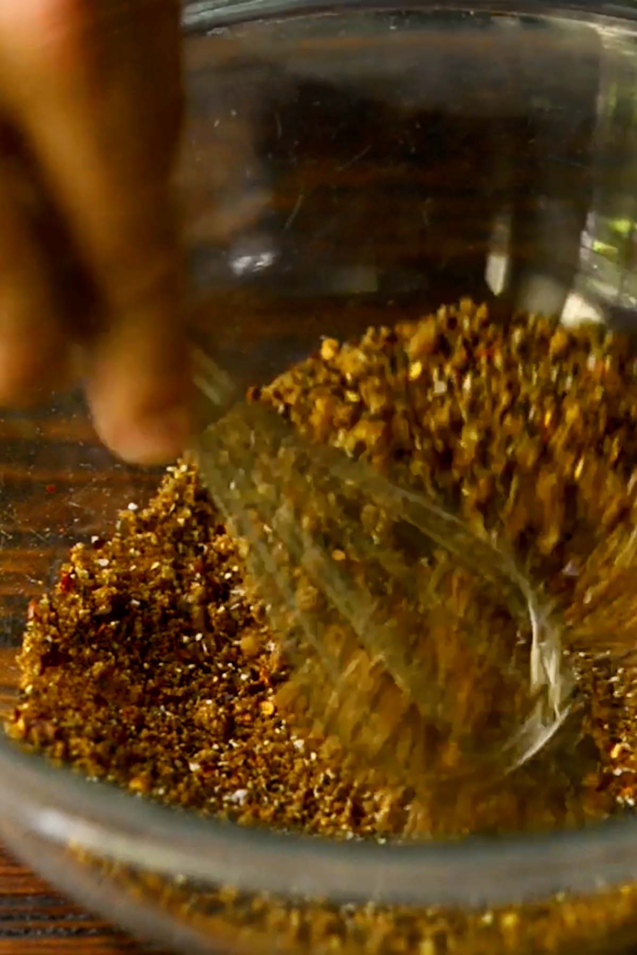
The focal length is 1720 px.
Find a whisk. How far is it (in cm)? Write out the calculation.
Pixel: (381, 602)
Edge pixels: (198, 350), (526, 759)
Span in pixels = √((526 - 198)² + (759 - 350)²) = 524 px
Real span ≈ 9.5 cm
Depth = focal length × real span / span in pixels = 1720 × 9.5 / 524 = 31.2 cm
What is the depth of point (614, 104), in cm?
34.9
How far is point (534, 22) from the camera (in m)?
0.347
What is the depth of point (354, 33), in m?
0.347
